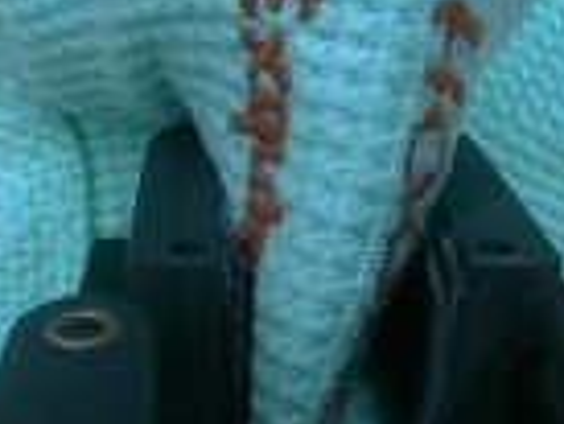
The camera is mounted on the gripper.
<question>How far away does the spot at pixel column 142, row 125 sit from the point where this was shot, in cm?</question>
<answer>10.2 centimeters</answer>
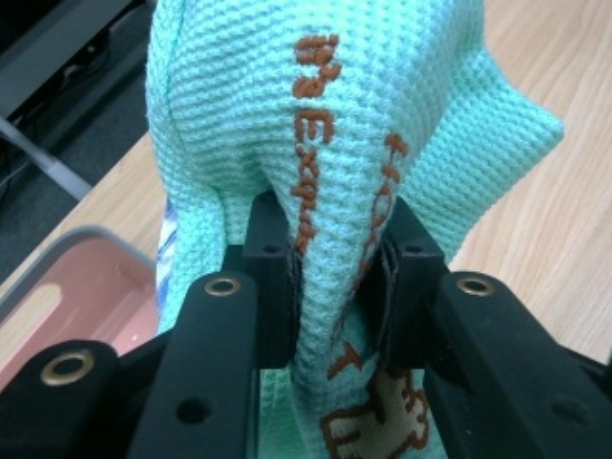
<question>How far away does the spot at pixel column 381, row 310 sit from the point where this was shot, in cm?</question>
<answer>8.7 centimeters</answer>
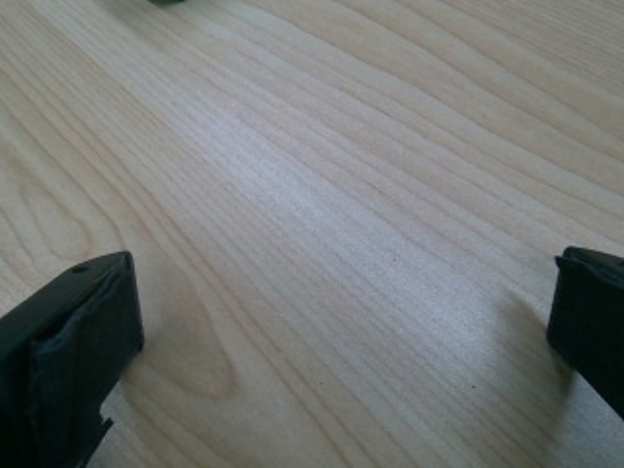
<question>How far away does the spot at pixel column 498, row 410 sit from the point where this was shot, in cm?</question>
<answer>9.1 centimeters</answer>
